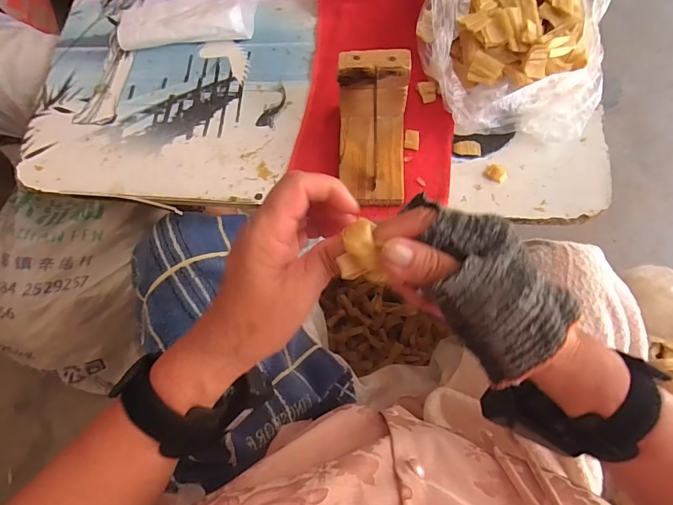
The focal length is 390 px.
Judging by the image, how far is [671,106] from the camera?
87.7 cm

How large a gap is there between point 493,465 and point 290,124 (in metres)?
0.343

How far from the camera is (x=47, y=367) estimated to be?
2.389ft

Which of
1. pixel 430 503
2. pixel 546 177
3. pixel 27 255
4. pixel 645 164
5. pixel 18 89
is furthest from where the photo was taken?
pixel 645 164

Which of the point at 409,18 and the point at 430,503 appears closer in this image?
the point at 430,503

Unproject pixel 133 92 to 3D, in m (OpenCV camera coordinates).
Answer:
(-0.224, -0.177, 0.436)

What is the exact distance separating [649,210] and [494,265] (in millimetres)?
843

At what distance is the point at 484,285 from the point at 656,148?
90.7 cm

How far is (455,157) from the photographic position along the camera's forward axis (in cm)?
38.1

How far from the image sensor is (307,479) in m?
0.212

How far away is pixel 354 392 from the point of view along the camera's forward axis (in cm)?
46.3

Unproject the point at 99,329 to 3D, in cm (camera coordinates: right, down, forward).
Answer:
(-44.0, 14.2, 73.1)

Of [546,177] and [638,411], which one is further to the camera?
[546,177]

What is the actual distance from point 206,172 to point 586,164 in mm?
367

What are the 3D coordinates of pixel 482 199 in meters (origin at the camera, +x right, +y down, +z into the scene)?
(0.136, -0.049, 0.366)

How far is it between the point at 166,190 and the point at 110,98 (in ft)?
0.464

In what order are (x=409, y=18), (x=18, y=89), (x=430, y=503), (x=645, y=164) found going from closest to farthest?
(x=430, y=503), (x=409, y=18), (x=18, y=89), (x=645, y=164)

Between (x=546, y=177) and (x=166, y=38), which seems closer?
(x=546, y=177)

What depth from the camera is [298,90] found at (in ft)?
1.371

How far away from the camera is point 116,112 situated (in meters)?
0.430

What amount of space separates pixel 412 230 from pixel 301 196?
6.6cm

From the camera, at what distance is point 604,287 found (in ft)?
1.190

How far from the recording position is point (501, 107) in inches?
13.82
